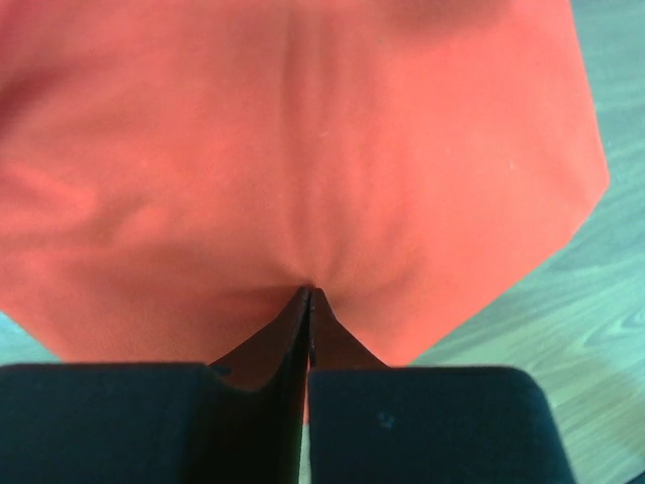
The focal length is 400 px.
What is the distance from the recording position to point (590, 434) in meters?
0.290

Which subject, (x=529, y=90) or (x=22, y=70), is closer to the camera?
(x=22, y=70)

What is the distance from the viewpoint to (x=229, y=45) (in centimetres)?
11.8

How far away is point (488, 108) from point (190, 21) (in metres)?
0.117

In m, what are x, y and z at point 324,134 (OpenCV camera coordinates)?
(0.000, -0.039, 0.137)

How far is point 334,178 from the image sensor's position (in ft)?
0.469

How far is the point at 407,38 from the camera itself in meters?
0.137

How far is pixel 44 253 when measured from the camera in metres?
0.112

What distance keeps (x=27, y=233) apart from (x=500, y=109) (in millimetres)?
174

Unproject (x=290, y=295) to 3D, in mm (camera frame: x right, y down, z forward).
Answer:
(-13, 19, 150)

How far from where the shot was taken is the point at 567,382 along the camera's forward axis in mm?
254

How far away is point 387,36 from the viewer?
0.438ft

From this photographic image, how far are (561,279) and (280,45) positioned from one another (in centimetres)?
19.1

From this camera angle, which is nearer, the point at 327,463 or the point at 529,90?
the point at 327,463

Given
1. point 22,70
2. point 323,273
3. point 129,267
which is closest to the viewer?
point 22,70

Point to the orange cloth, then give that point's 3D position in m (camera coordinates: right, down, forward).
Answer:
(303, 151), at (-0.007, -0.033, 0.136)

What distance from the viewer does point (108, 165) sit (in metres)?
0.112

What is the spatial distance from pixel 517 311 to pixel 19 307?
8.49 inches
